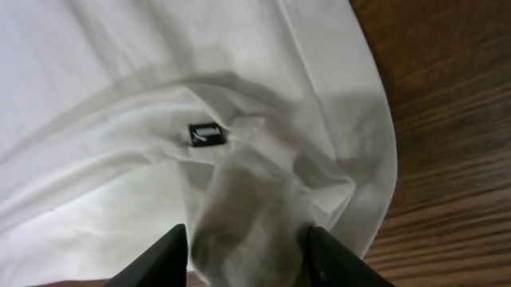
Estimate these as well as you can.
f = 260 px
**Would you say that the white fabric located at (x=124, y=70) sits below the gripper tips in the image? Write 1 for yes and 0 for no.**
0

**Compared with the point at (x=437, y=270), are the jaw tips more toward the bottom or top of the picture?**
top

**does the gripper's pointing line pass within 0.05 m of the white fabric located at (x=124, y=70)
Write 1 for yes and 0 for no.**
0

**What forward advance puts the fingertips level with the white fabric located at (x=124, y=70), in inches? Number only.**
2.8

